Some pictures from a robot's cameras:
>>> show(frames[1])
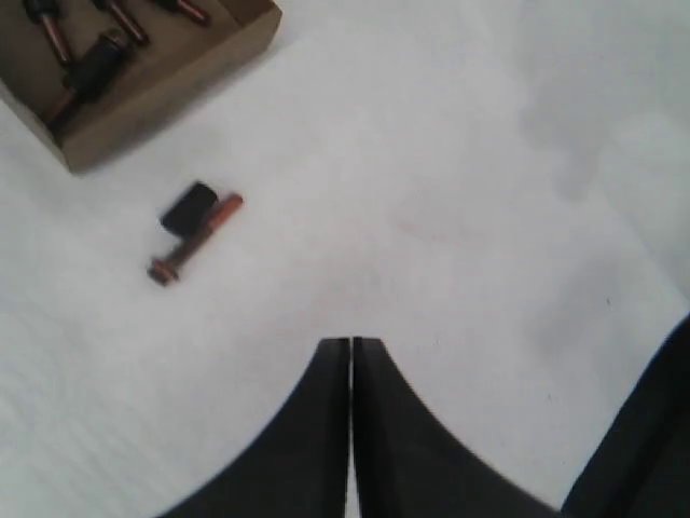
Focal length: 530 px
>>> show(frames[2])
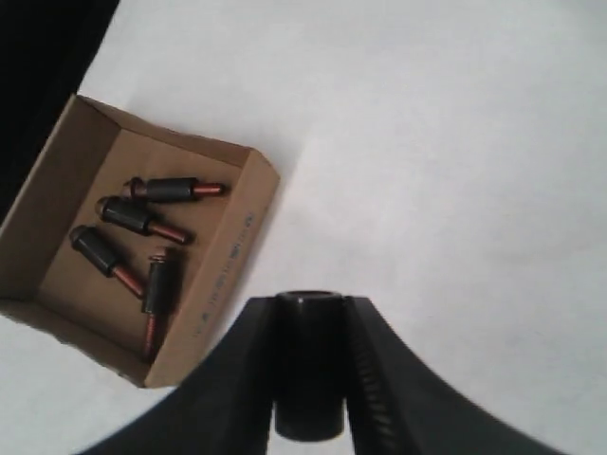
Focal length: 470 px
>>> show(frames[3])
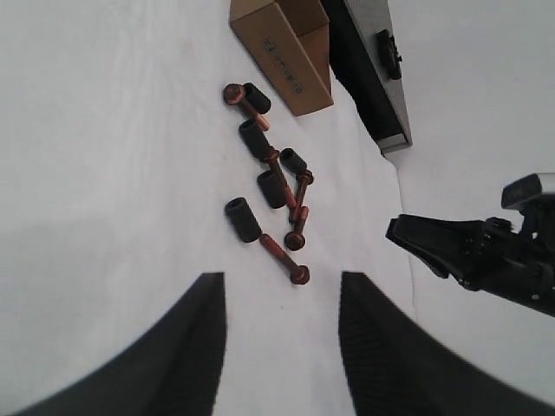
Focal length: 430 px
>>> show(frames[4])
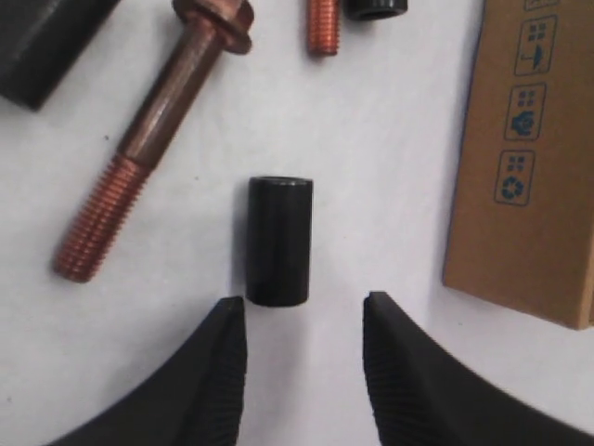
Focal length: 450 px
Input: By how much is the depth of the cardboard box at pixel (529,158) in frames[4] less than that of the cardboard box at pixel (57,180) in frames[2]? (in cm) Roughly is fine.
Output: 17
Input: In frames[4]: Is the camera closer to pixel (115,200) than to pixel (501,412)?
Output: No.
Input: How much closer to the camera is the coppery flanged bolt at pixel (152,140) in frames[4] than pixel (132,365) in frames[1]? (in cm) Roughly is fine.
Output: 20
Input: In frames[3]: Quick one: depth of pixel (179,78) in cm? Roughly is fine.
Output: 32
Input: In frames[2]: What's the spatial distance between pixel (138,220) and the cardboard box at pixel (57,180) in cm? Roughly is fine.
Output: 7
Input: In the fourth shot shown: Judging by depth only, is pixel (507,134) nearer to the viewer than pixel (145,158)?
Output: No.
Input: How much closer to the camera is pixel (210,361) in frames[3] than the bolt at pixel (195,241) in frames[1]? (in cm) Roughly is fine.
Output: 21
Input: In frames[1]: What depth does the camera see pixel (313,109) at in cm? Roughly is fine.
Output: 36
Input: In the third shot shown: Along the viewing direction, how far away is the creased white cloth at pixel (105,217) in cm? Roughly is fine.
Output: 23
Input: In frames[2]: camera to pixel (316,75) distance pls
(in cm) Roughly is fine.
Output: 32
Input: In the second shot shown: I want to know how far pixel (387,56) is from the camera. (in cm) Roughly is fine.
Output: 31
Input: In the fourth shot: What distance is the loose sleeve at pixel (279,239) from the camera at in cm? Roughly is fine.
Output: 12
